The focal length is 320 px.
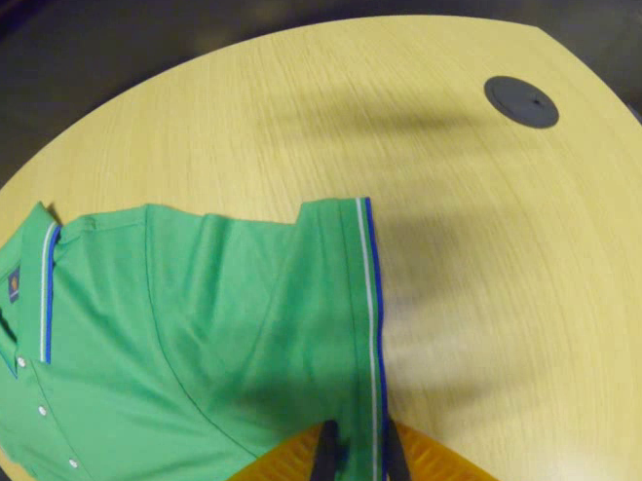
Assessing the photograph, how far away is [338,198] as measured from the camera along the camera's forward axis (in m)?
0.145

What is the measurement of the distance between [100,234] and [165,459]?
15.5 centimetres

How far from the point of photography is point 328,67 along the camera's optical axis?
174 millimetres

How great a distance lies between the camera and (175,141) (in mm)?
172

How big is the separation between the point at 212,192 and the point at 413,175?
101 mm

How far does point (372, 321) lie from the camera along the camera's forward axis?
0.128 meters

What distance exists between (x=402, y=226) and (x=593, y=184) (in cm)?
12.8

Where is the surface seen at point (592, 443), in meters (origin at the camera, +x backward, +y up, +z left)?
(-0.087, -0.123, -0.155)

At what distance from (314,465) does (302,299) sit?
3.11 inches

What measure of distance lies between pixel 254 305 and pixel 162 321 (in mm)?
52

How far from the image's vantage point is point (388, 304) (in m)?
0.128

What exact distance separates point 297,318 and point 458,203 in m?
0.096

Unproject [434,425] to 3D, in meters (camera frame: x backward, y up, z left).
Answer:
(-0.110, -0.093, -0.050)

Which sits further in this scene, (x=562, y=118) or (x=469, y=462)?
(x=562, y=118)

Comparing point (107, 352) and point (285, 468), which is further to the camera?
point (107, 352)

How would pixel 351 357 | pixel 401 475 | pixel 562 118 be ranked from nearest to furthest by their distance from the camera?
pixel 401 475
pixel 351 357
pixel 562 118

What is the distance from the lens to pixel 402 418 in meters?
0.114

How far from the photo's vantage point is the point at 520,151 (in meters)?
0.142

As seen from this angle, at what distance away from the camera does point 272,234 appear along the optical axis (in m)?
0.145

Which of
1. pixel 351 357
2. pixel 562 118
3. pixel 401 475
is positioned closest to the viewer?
pixel 401 475

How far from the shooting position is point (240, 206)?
0.495 feet

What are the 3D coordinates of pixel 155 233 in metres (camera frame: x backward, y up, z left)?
(-0.155, 0.008, 0.091)

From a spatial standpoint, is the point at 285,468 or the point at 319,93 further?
the point at 319,93
